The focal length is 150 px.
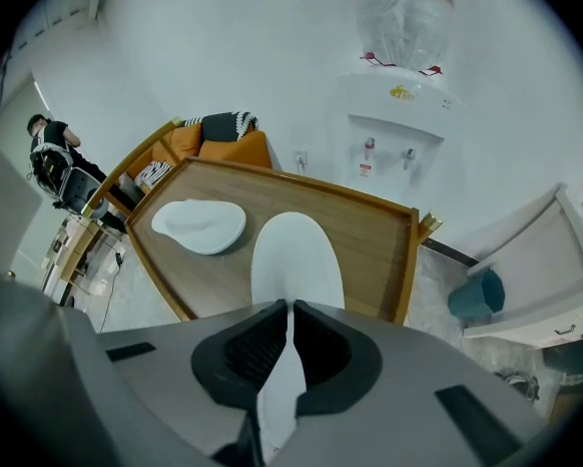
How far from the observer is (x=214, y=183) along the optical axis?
331mm

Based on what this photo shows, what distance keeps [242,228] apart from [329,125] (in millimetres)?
677

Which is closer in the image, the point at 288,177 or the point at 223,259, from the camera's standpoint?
the point at 223,259

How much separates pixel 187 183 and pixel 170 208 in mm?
97

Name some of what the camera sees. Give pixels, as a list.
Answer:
- person (53, 153)

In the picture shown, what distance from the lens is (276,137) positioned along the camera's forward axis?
0.811 metres

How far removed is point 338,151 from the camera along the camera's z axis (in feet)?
1.357

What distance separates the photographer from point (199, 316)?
0.176 meters

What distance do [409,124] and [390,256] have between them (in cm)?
31.9

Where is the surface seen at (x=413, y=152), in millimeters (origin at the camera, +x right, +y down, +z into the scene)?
(309, -201, 294)

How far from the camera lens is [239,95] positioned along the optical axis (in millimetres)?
661

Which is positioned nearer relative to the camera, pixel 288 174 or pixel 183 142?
pixel 288 174

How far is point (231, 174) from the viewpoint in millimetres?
336

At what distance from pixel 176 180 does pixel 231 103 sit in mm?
740

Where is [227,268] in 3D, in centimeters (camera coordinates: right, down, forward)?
(-9.5, 5.2, 21.5)

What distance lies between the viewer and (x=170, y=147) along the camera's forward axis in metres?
0.370

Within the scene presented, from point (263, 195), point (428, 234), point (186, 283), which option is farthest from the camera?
point (263, 195)

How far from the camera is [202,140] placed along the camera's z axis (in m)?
0.964
